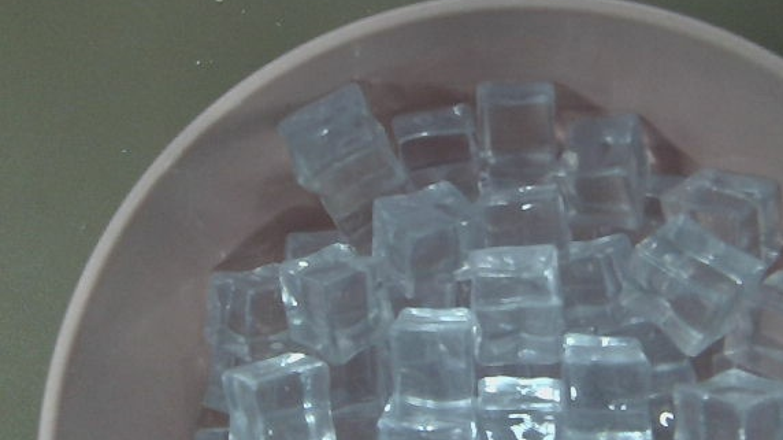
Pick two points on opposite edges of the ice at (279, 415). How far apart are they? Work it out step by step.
Real size ≈ 2.5 cm
Opposite edges: (230, 421), (331, 410)
Apparent size = √((331 - 230)² + (421 - 410)²) = 102 px
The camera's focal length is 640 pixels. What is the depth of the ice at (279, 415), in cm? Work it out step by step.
Depth = focal length × real size / apparent size = 640 × 2.5 / 102 = 15.7 cm
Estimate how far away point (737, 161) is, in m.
0.165
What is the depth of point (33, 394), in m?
0.234
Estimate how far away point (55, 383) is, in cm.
13.6
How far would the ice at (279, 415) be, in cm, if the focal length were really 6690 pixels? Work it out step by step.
Depth = focal length × real size / apparent size = 6690 × 2.5 / 102 = 164.0 cm
